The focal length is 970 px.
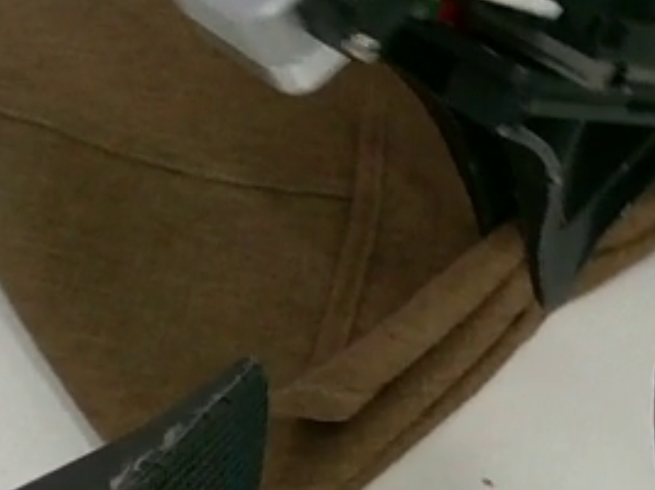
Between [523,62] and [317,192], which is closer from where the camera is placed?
[523,62]

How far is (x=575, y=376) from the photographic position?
320mm

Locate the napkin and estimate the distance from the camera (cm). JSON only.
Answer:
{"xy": [131, 158], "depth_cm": 36.5}

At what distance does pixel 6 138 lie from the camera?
0.370 meters

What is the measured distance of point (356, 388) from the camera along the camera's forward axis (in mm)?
289

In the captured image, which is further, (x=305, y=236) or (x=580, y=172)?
(x=305, y=236)

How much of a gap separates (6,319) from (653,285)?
8.80 inches

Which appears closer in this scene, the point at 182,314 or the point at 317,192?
the point at 182,314

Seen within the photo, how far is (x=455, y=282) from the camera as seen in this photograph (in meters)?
0.302

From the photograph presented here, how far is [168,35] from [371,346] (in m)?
0.176

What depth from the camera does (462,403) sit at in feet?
1.020

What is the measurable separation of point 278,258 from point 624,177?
0.121 meters

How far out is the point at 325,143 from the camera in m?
0.370

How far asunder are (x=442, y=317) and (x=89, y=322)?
0.374ft

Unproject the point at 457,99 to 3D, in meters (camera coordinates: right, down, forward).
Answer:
(0.033, -0.037, 0.240)

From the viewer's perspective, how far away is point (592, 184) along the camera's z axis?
0.289 m

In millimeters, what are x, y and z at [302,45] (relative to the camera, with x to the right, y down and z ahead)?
(-4, -40, 198)

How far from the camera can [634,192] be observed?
30.3 centimetres
